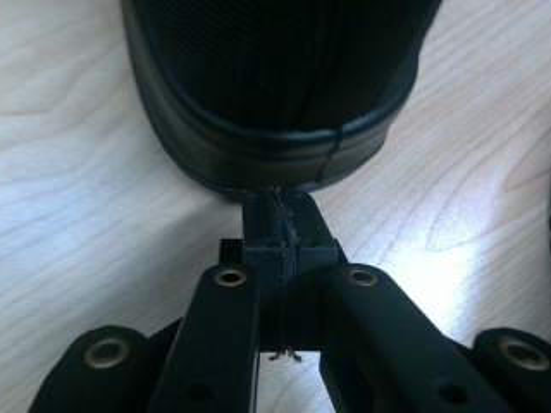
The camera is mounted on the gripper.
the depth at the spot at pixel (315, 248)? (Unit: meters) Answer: 0.079
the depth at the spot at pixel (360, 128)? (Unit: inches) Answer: 4.2
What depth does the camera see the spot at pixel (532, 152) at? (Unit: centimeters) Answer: 15.2
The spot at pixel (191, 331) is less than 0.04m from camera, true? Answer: Nope
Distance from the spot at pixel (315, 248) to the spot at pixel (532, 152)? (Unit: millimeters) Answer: 119
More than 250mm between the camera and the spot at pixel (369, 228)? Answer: Nope
